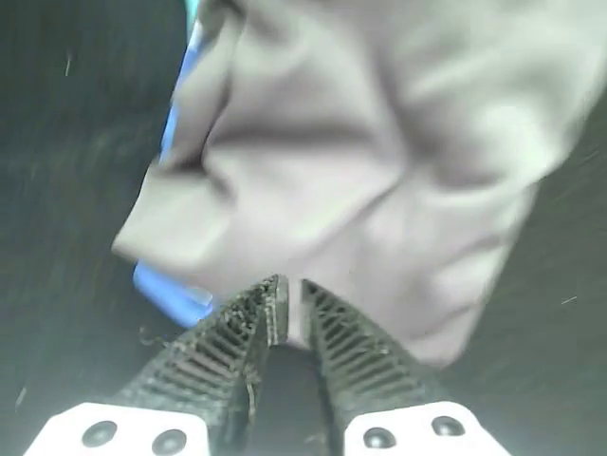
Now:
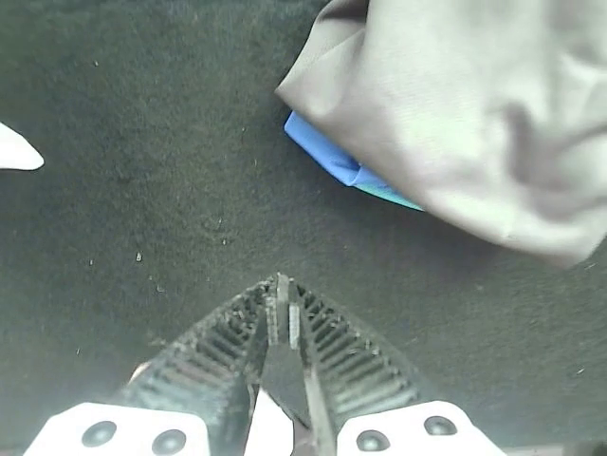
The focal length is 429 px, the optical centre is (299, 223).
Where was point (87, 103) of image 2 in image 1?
out of view
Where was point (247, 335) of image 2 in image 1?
on the gripper
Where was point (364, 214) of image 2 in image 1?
hidden
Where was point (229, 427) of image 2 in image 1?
on the gripper
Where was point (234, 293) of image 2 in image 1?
hidden
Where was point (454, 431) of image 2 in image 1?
on the gripper
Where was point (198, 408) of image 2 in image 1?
on the gripper
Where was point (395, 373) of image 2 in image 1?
on the gripper
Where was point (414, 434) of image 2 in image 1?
on the gripper
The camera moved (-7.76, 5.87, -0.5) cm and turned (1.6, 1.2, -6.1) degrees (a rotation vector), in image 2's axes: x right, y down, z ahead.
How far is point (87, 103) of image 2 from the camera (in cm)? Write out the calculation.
Same point in image 1: out of view, so can't triangulate
Depth ≈ 22.9 cm
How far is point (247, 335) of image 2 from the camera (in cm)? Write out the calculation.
Same point in image 1: it moves with the camera, so can't triangulate
Depth ≈ 10.4 cm
